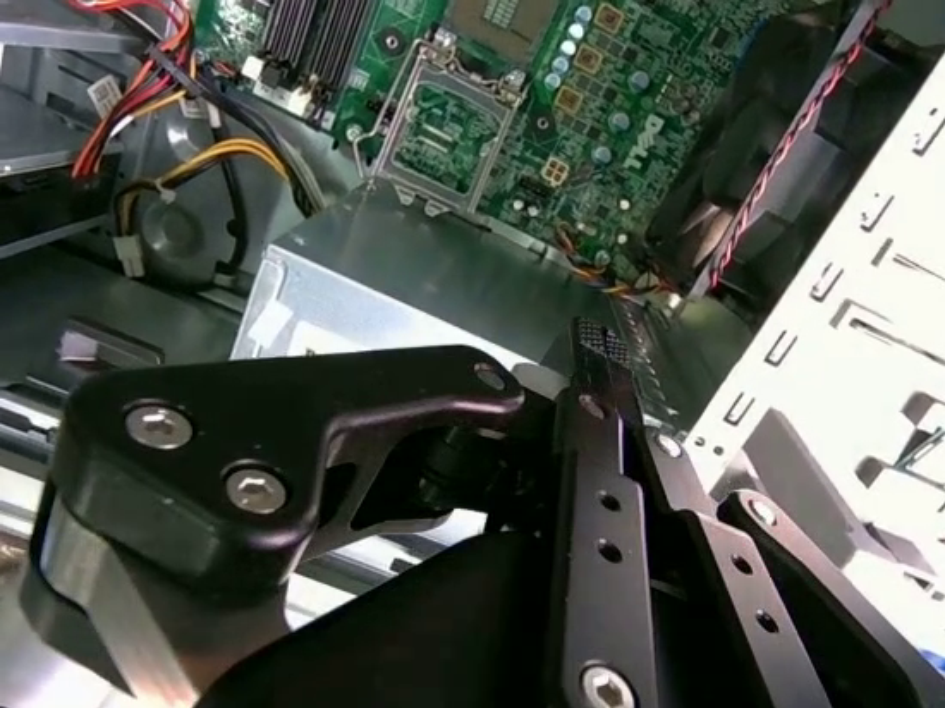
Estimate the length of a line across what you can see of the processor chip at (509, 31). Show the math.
Physical size ≈ 3.8 cm
Opposite edges: (456, 31), (543, 31)
Size in the image = 543 - 456 = 87 px
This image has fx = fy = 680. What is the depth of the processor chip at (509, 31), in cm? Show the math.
Distance = focal length × physical size / size in the image = 680 × 3.8 / 87 = 29.7 cm
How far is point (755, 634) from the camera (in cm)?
8.1
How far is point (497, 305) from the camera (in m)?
0.25
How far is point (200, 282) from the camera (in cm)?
35.0
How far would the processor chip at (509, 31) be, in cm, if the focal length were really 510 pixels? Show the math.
Distance = focal length × physical size / size in the image = 510 × 3.8 / 87 = 22.3 cm
